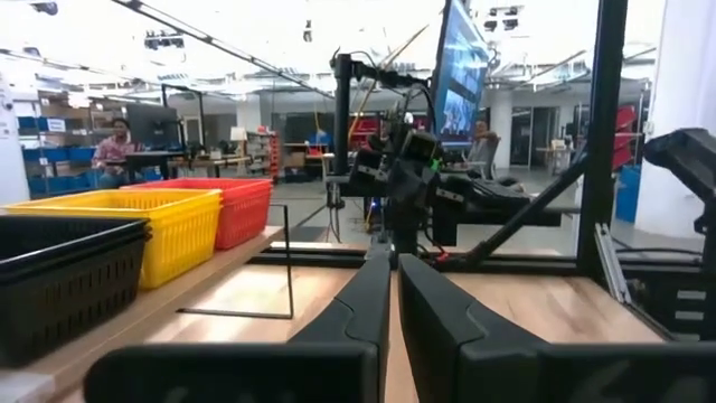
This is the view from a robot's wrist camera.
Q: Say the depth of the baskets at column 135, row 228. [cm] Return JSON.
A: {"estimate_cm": 26.4}
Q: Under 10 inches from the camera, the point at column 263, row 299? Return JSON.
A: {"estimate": false}
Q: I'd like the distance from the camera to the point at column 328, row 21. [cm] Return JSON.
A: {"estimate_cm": 459.9}
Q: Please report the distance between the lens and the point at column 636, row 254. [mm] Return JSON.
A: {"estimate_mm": 777}
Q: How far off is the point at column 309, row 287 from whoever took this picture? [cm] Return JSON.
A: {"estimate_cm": 64.9}
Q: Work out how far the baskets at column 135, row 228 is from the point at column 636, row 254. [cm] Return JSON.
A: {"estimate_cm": 92.3}
